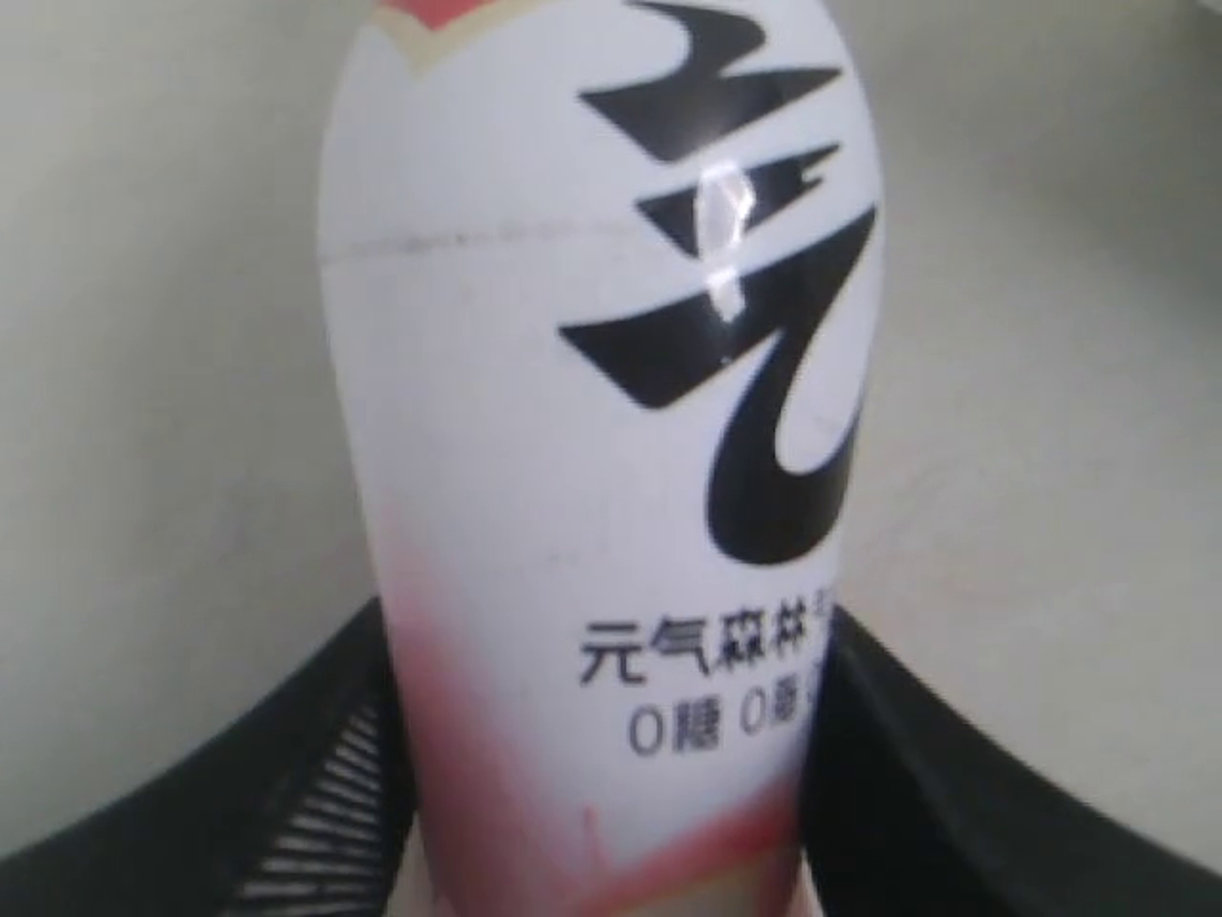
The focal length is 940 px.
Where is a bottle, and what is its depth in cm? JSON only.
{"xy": [600, 211], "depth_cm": 8.0}
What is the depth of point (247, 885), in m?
0.062
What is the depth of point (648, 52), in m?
0.081
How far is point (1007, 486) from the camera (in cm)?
14.6
